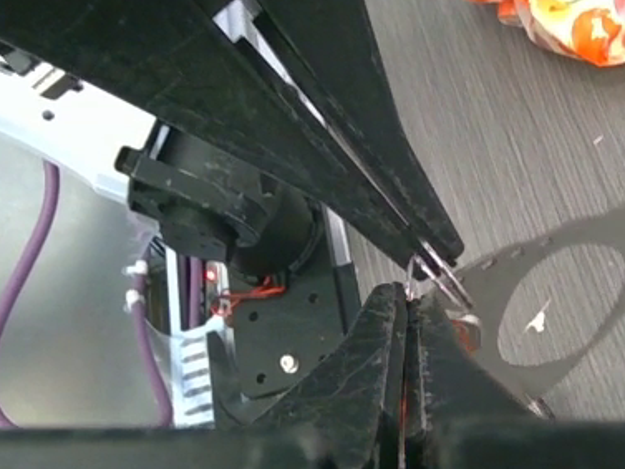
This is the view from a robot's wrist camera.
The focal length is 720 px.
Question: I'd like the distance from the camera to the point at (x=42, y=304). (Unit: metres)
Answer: 0.536

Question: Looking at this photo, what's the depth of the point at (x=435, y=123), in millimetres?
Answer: 472

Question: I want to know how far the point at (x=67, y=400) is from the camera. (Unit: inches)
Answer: 19.4

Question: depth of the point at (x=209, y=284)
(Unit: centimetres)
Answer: 48.5

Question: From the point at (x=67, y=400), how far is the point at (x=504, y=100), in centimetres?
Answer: 34.6

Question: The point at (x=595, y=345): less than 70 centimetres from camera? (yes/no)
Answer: Yes.

